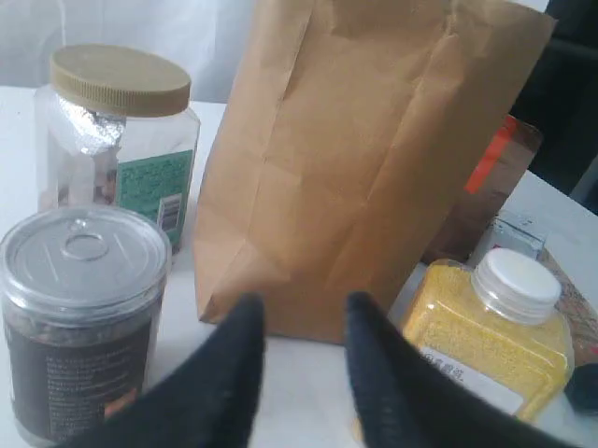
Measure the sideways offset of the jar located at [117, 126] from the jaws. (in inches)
Left 5.0 inches

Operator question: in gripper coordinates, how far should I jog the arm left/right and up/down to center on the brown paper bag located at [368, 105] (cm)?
Right 3.9 centimeters, up 3.2 centimeters

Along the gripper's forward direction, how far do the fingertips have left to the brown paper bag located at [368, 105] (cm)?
About 16.8 centimeters

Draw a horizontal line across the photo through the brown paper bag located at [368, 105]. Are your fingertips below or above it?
Below

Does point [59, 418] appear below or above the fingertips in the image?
Below

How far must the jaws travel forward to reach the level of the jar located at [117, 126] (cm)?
About 21.7 centimeters

